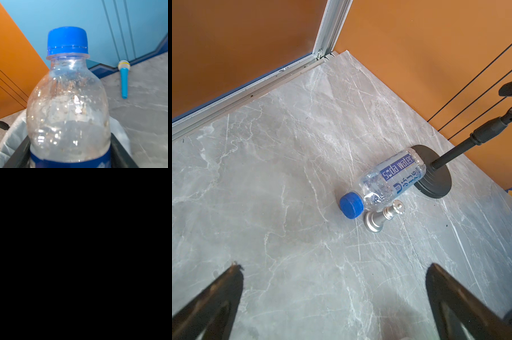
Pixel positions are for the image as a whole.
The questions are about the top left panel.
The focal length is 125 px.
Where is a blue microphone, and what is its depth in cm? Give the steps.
Location: (124, 79)
Opposite edges: (123, 59), (123, 98)
Apparent size = 98 - 59 = 39 px
True size ≈ 17.5 cm
Depth = focal length × true size / apparent size = 125 × 17.5 / 39 = 56.1 cm
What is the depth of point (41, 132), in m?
0.07
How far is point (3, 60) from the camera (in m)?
0.56
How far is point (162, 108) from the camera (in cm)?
42.6
